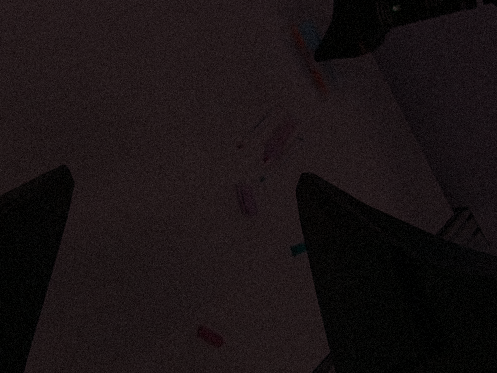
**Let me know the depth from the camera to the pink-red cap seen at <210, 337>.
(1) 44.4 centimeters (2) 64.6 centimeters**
1

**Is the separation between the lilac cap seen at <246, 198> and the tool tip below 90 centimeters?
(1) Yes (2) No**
1

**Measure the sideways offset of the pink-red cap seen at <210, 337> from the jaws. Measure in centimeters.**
1.8 centimeters to the right

